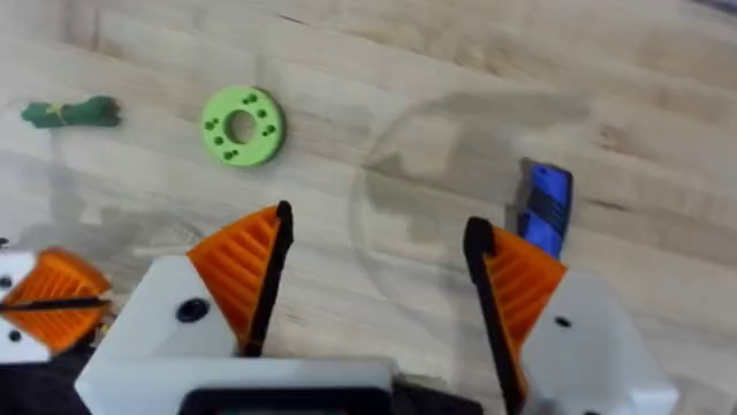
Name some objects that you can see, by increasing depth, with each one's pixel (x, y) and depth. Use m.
blue plastic object: [544, 221]; 0.435 m
green plastic ring: [268, 136]; 0.458 m
green rolled cloth: [98, 111]; 0.460 m

